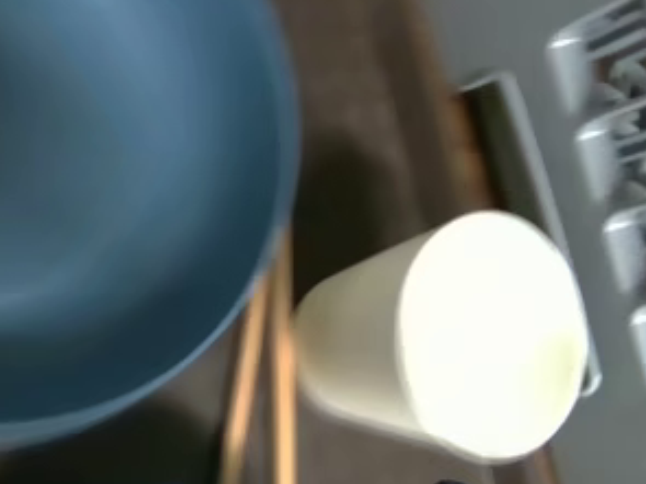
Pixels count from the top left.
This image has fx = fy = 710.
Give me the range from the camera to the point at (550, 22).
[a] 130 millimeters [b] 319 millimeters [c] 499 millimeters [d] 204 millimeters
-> b
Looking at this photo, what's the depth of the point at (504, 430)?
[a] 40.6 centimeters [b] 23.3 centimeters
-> b
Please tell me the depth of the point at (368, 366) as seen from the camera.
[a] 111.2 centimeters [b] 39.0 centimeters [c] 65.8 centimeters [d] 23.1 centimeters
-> d
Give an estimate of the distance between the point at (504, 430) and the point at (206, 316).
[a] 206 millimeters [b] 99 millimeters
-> b
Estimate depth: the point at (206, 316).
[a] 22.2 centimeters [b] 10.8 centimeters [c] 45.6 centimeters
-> a
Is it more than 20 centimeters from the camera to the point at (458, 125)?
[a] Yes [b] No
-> a
